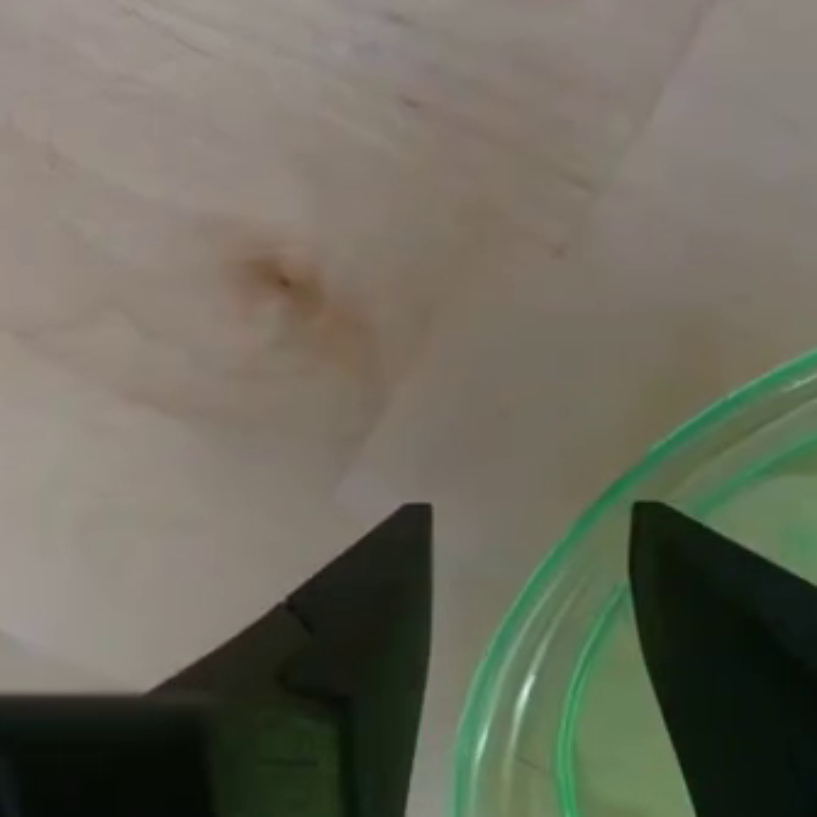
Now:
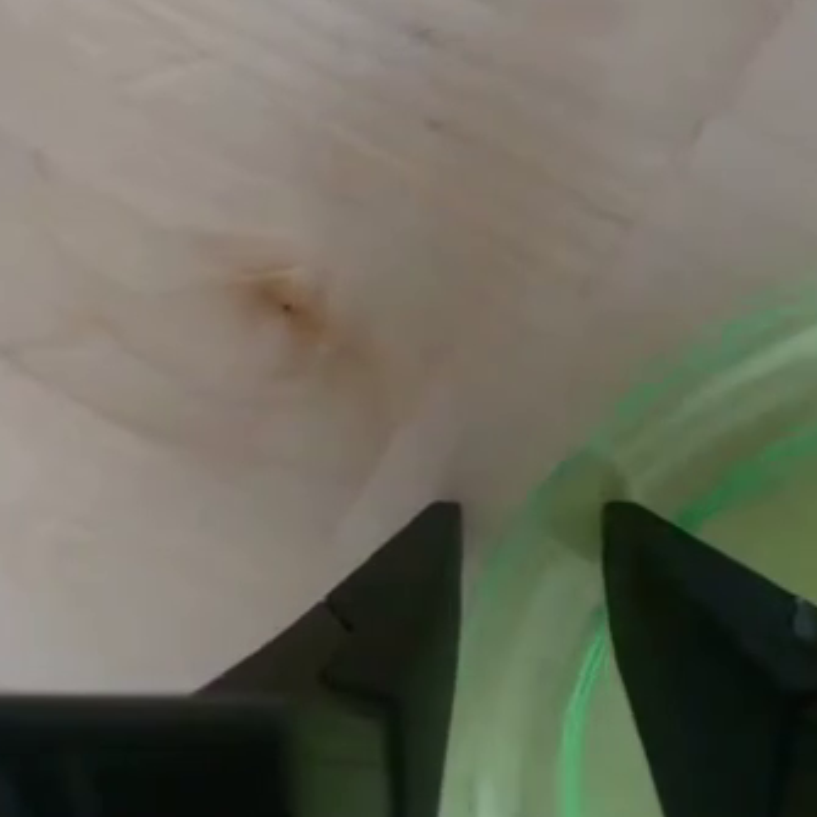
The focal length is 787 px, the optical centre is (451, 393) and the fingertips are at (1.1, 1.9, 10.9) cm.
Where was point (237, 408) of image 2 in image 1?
[242, 380]
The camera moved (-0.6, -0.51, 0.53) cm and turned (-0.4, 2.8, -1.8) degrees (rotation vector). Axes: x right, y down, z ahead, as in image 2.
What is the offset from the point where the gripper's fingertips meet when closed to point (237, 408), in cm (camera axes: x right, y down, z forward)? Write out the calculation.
In image 1: (242, 380)
Lens distortion: small
Corrected for the turn = (242, 380) rotated by (0.4, -2.8, 1.8) degrees = (201, 367)
Disparity in y = 367 - 408 = -41 px
Pixels from centre = 367 - 393 = -26 px
Depth = (focal length * move down - pixels from centre * move ahead) / disparity = (787 * (-0.51) - (-26) * 0.53) / (-41) = (-401.37 - (-13.78)) / (-41) = -387.59 / (-41) = 9.5 cm
Right of the camera = (x - centre x) * depth / focal length = (237 - 451) * 9.5 / 787 = -2.6 cm
Down from the camera = (y - centre y) * depth / focal length = (408 - 393) * 9.5 / 787 = 0.2 cm
Offset = (right, down, depth) - fingertips = (-2.6, 0.2, 9.5) - (1.1, 1.9, 10.9) = (-3.7, -1.7, -1.4) cm
Between the fingers? no
